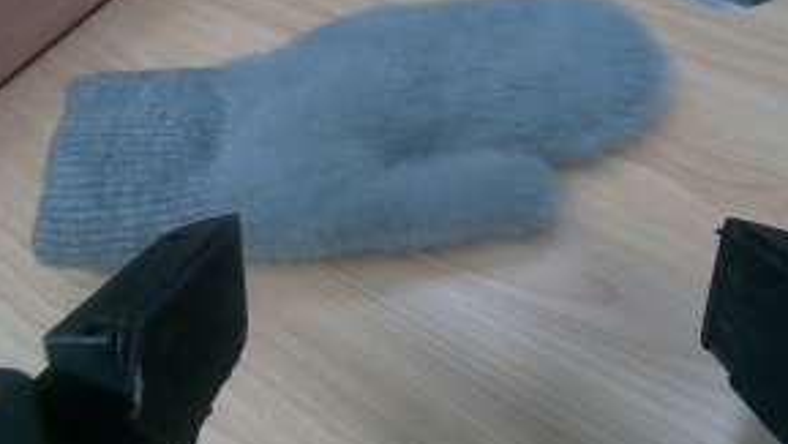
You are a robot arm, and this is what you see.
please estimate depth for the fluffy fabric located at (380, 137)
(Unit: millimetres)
Looks like 199 mm.
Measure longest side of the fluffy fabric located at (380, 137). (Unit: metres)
Around 0.214 m long.
